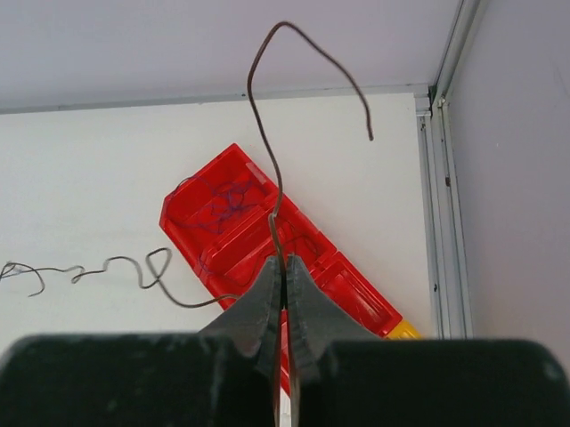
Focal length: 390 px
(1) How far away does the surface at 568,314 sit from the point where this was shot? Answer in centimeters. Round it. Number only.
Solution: 33
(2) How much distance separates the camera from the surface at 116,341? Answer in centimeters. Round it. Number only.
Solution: 3
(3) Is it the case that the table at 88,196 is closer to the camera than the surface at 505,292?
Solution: no
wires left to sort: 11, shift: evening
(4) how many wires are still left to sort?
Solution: there are 11 wires left to sort.
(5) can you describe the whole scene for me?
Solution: a dark gripper reaches in from the bottom over a white work surface with pale grey walls and a metal frame along the right side. below it is a red bin split into compartments, with some thin wires inside and a bit of yellow at one end. a thin brown wire curves up from the gripper tip, and more thin wire trails off to the left.
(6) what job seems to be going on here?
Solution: picking up or sorting wires
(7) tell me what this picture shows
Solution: a dark gripper is over a white surface with a thin brown wire at its tip and a red divided bin below.
